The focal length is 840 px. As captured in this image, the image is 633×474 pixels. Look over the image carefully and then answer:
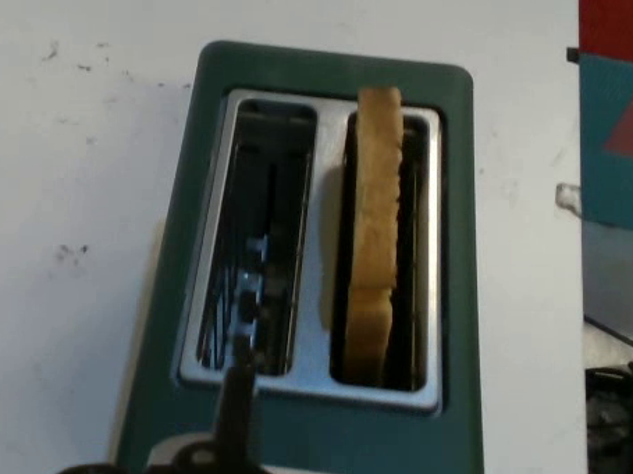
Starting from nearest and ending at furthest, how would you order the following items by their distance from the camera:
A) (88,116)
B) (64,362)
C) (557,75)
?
(64,362) → (88,116) → (557,75)

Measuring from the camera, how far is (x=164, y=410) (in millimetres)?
287

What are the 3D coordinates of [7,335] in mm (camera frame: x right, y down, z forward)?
(-172, 55, 466)

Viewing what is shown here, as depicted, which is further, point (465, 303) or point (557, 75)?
point (557, 75)

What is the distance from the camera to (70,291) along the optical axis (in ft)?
1.59

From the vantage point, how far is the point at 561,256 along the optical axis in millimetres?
527

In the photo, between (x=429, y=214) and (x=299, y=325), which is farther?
(x=429, y=214)

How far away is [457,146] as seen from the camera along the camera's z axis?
1.187 ft

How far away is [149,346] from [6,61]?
35.1 cm

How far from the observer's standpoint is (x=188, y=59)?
0.59m

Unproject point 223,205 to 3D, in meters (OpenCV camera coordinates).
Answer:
(-0.038, -0.013, 0.339)

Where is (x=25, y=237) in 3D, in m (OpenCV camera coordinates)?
(-0.174, 0.000, 0.501)

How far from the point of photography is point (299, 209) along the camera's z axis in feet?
1.36

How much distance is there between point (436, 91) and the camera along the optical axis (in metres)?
0.38

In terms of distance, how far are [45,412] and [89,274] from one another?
0.09 meters

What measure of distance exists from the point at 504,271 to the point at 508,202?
0.174 feet

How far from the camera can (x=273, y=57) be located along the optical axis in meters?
0.38

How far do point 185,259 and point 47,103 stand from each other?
11.24 inches

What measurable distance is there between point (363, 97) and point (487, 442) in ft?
0.76

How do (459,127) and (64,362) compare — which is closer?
(459,127)

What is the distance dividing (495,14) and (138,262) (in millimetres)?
333

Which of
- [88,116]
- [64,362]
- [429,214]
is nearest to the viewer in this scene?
[429,214]

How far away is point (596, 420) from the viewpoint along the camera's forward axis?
91.2 cm
